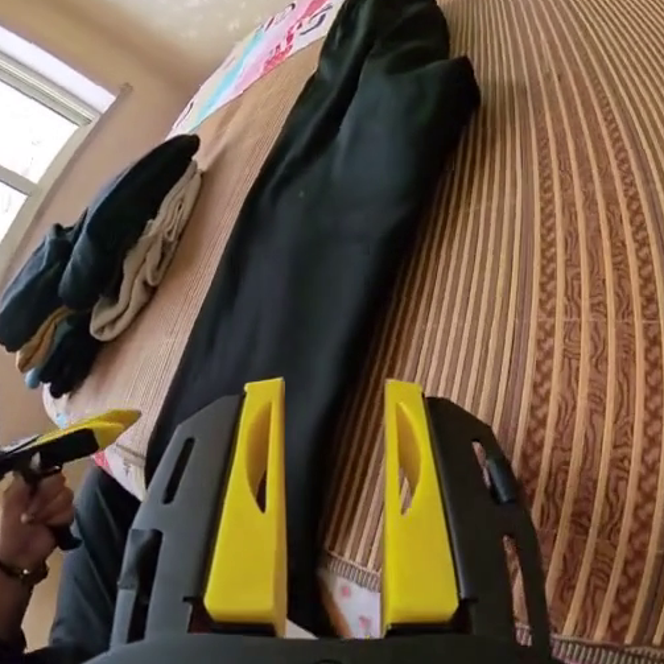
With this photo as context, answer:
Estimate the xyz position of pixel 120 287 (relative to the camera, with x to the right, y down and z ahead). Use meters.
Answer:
(-0.324, -0.078, 0.516)

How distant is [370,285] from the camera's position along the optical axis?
226 millimetres

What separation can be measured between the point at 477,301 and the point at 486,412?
62mm

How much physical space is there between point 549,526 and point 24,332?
30.65 inches

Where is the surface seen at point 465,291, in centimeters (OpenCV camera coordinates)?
(7.4, -2.4, 19.8)

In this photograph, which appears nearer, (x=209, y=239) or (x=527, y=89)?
(x=527, y=89)

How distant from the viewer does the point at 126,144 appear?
150.6cm

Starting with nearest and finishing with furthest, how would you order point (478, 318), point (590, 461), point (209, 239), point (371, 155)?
1. point (590, 461)
2. point (478, 318)
3. point (371, 155)
4. point (209, 239)

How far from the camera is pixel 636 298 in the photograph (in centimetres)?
13.4

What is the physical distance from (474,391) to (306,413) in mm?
96

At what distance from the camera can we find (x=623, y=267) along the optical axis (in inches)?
5.64

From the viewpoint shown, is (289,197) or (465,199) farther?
(289,197)

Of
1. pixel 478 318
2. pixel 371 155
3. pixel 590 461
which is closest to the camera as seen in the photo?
pixel 590 461

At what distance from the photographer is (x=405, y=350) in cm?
20.7

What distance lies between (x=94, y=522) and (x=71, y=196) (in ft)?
5.098

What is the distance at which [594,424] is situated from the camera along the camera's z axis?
12.4 cm

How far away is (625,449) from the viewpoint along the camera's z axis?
4.38 inches

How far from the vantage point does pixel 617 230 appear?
0.153 m

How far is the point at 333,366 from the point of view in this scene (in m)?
0.214

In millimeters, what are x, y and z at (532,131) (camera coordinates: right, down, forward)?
(137, -144, 217)

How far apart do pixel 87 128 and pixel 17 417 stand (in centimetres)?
139.0

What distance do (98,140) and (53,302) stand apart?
1361 mm

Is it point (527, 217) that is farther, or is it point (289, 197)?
point (289, 197)
